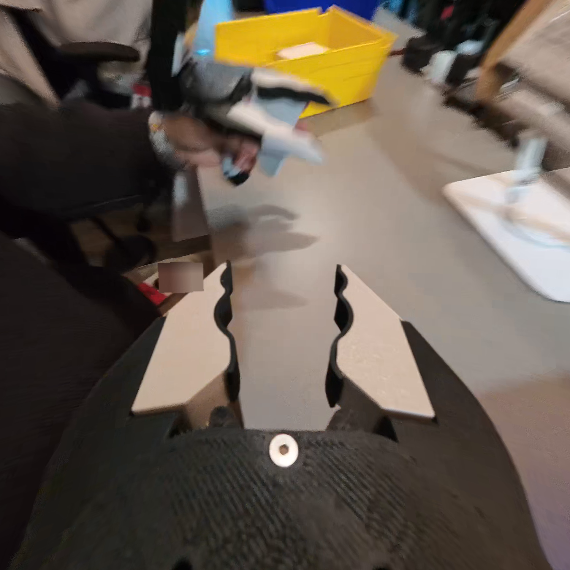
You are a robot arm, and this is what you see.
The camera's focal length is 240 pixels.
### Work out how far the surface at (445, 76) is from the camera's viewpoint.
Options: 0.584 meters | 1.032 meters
0.584 meters

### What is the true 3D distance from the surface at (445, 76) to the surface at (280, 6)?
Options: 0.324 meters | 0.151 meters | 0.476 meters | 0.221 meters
0.476 meters

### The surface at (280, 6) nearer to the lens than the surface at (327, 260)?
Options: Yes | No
No

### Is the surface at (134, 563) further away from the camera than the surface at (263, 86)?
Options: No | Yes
No

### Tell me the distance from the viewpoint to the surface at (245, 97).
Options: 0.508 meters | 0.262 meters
0.262 meters

